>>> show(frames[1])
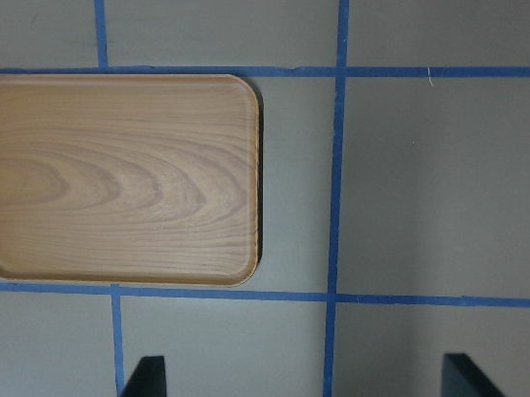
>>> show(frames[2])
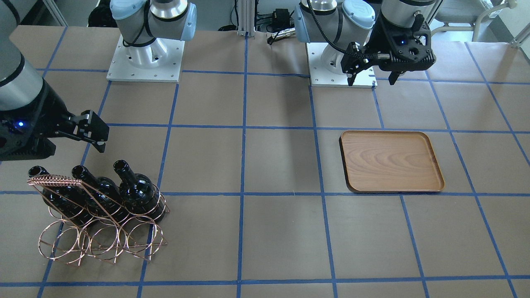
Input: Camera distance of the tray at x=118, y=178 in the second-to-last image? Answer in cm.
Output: roughly 48.5 cm
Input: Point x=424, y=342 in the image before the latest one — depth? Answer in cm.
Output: roughly 49.8 cm
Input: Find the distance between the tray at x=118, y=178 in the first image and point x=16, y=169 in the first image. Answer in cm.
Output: roughly 11.2 cm
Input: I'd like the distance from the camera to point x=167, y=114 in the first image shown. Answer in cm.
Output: roughly 46.9 cm
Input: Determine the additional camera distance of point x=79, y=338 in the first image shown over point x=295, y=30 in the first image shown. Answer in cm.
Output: roughly 7.7 cm
